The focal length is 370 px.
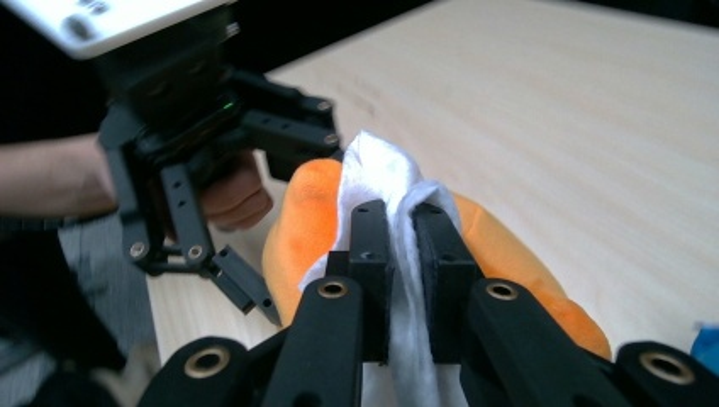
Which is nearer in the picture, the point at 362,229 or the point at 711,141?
the point at 362,229

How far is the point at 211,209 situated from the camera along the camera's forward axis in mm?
202

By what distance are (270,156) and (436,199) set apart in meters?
0.117

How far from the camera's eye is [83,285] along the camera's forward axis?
1245 millimetres

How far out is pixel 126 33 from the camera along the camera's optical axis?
0.436 ft

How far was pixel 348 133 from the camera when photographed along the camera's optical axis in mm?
387

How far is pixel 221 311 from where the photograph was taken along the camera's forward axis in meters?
0.262

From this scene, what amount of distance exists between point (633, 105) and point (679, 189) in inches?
4.25

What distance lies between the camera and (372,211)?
0.094 metres

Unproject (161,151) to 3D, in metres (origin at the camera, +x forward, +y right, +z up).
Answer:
(0.166, -0.089, 0.023)

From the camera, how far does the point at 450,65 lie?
0.448 meters

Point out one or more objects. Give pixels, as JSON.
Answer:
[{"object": "white wipe", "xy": [382, 173]}]

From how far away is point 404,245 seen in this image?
3.58 inches

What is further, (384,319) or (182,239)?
(182,239)

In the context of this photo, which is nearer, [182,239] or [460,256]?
[460,256]

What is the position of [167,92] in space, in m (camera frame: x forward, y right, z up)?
(0.161, -0.085, 0.049)

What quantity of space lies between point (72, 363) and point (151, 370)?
10.0 cm

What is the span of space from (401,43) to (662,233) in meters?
0.398
